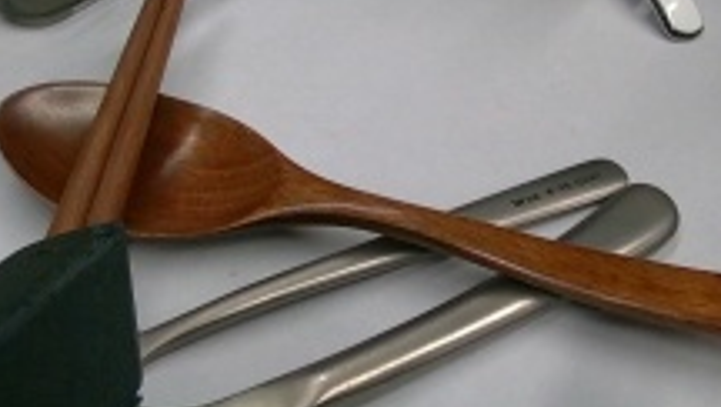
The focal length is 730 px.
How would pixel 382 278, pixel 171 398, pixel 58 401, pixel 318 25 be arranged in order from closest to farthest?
1. pixel 58 401
2. pixel 171 398
3. pixel 382 278
4. pixel 318 25

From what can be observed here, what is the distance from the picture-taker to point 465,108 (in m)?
0.210

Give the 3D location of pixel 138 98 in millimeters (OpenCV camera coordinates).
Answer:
(-51, -25, 175)

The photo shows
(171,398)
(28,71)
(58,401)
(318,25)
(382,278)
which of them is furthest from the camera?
(318,25)

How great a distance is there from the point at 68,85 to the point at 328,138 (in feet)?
0.211

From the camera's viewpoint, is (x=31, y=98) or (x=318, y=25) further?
(x=318, y=25)

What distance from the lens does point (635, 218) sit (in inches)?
6.94

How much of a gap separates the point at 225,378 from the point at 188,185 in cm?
4.5

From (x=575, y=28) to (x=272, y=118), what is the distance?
0.367ft

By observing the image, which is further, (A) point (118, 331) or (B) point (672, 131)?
(B) point (672, 131)

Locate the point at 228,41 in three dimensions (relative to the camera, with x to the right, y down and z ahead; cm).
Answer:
(-3.9, -4.9, 22.1)

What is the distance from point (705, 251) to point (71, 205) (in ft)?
0.493

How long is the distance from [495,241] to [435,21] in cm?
10.5

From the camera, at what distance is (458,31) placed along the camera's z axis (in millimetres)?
235

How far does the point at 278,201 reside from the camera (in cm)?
16.3

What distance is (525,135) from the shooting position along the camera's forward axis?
204 millimetres

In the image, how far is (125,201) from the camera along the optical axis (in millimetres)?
159

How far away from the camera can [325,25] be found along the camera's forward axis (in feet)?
0.759

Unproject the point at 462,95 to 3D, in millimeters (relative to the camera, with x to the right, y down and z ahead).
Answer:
(31, -32, 214)

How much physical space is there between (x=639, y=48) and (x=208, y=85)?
141mm

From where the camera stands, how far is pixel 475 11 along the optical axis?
24.4 cm

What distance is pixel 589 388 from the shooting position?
0.496 feet
